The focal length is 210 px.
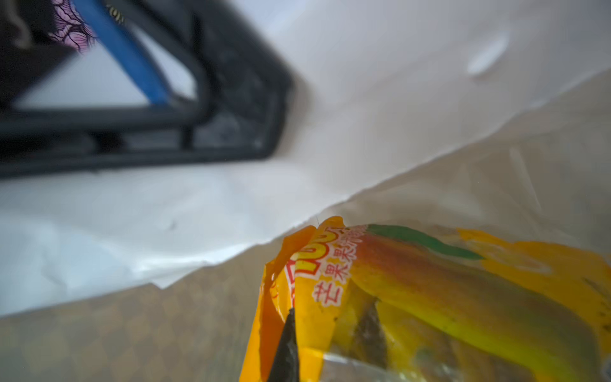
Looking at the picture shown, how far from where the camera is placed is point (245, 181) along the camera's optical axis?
48 mm

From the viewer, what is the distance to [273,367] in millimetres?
62

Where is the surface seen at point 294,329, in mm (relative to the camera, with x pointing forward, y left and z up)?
(74, 2, -41)

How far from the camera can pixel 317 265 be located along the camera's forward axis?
83 mm

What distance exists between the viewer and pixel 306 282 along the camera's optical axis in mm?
78

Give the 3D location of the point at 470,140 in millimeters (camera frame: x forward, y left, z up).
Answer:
(52, -42, 14)

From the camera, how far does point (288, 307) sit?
80 mm

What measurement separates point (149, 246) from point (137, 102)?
0.03 meters

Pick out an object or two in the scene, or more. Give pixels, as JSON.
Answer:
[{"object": "orange-yellow mango packet", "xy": [446, 298]}]

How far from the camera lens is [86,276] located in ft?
0.18

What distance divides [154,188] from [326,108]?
40mm

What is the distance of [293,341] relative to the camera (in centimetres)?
7.1

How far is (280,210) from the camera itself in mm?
52

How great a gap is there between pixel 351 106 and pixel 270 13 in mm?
22
